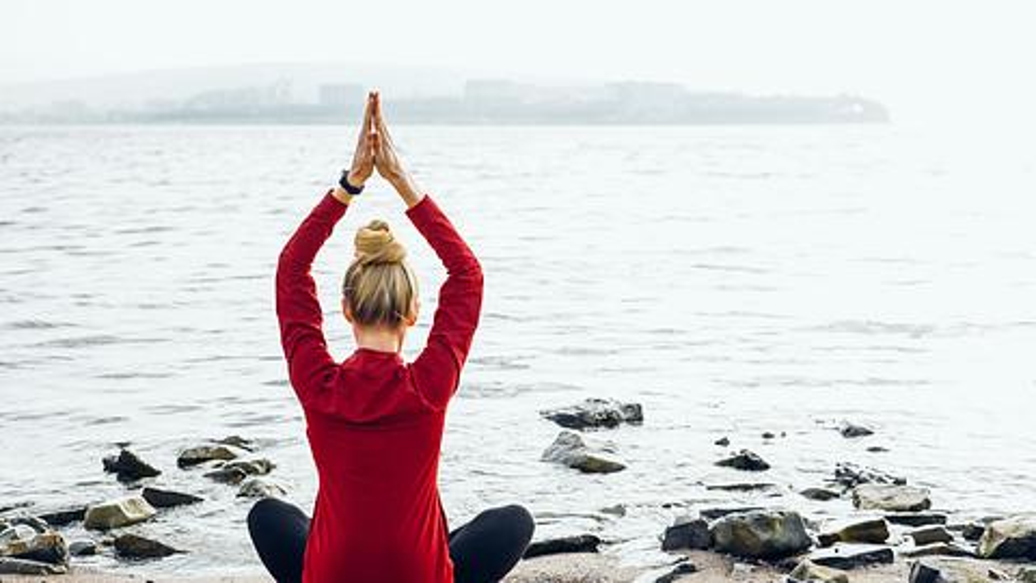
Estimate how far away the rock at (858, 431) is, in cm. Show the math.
Edge pixels: (839, 431), (874, 431)
True span ≈ 31.1 cm
Span in pixels = 874 − 839 = 35 px
Focal length ≈ 1440 px
Depth = focal length × true span ÷ span in pixels = 1440 × 31.1 ÷ 35 = 1279.5 cm
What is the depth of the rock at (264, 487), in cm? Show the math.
Edge pixels: (236, 492), (287, 491)
True span ≈ 36.0 cm
Span in pixels = √((287 − 236)² + (492 − 491)²) = 51 px
Depth = focal length × true span ÷ span in pixels = 1440 × 36.0 ÷ 51 = 1016.5 cm
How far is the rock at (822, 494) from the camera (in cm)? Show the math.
Edge pixels: (799, 492), (840, 497)
True span ≈ 28.8 cm
Span in pixels = √((840 − 799)² + (497 − 492)²) = 41 px
Depth = focal length × true span ÷ span in pixels = 1440 × 28.8 ÷ 41 = 1011.5 cm
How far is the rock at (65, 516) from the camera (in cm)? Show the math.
Edge pixels: (39, 518), (87, 506)
True span ≈ 32.9 cm
Span in pixels = √((87 − 39)² + (518 − 506)²) = 49 px
Depth = focal length × true span ÷ span in pixels = 1440 × 32.9 ÷ 49 = 966.9 cm
